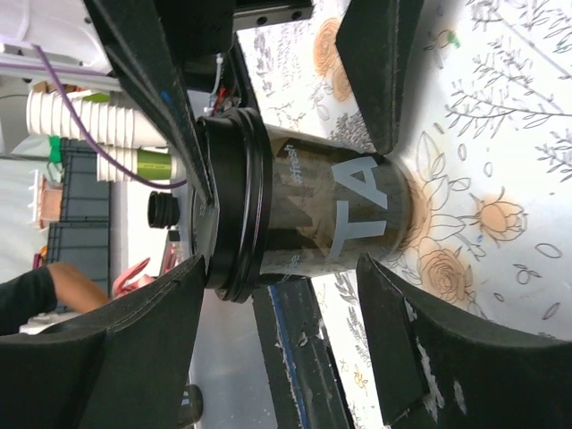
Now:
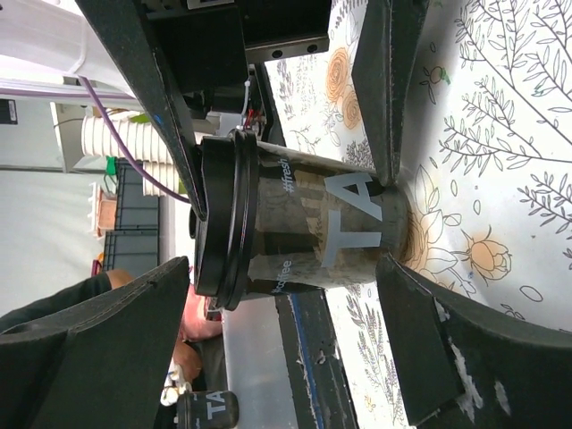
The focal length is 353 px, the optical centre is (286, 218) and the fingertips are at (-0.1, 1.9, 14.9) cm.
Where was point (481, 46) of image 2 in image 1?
[496, 6]
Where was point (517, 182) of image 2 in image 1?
[534, 141]
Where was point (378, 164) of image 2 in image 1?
[375, 135]
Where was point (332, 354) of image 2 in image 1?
[315, 334]
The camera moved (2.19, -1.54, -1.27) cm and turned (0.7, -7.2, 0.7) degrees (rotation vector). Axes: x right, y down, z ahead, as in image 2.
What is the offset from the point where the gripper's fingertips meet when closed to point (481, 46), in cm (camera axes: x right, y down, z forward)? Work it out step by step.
Match in image 1: (496, 6)
Lens distortion: small
With the camera's turn undone = (496, 6) rotated by (-0.7, 7.2, -0.7) degrees = (556, -10)
Shift in x = 556 - 481 = 75 px
Pixels from centre = 556 - 286 = 270 px
Depth = (focal length * move right - pixels from centre * move ahead) / shift = (353 * 2.19 - 270 * (-1.27)) / 75 = (773.07 - (-342.9)) / 75 = 1115.97 / 75 = 14.9 cm
Right of the camera: about 8.4 cm
Down from the camera: about -7.4 cm
From the fingertips = (right, down, depth) - fingertips = (8.4, -7.4, 14.9) - (-0.1, 1.9, 14.9) = (8.5, -9.3, 0.0) cm
Between the fingers? no
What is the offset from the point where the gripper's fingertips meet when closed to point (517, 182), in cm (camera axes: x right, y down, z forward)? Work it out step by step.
Match in image 1: (534, 141)
Lens distortion: small
With the camera's turn undone = (534, 141) rotated by (-0.7, 7.2, -0.7) degrees = (605, 134)
Shift in x = 605 - 517 = 88 px
Pixels from centre = 605 - 286 = 319 px
Depth = (focal length * move right - pixels from centre * move ahead) / shift = (353 * 2.19 - 319 * (-1.27)) / 88 = (773.07 - (-405.13)) / 88 = 1178.2 / 88 = 13.4 cm
Right of the camera = (x - centre x) * depth / focal length = (517 - 286) * 13.4 / 353 = 8.8 cm
Down from the camera = (y - centre y) * depth / focal length = (182 - 218) * 13.4 / 353 = -1.4 cm
From the fingertips = (right, down, depth) - fingertips = (8.8, -1.4, 13.4) - (-0.1, 1.9, 14.9) = (8.9, -3.3, -1.5) cm
Between the fingers? no
